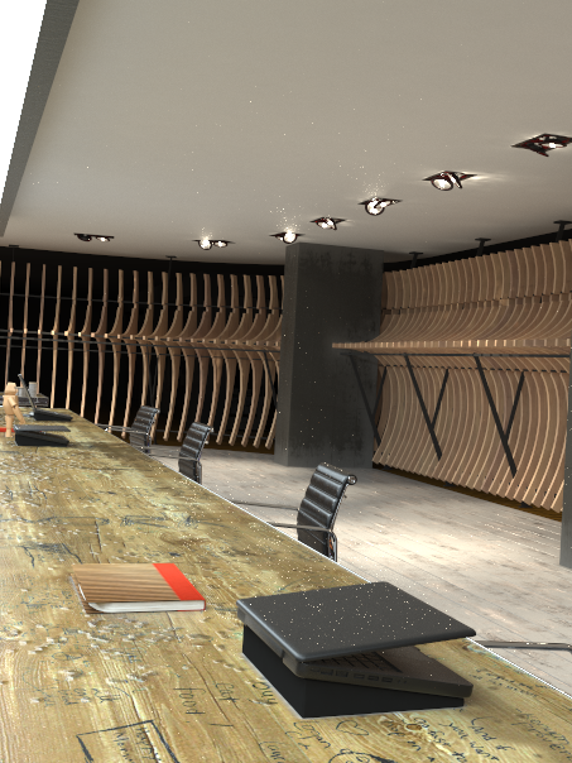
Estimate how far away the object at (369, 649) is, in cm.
168.0
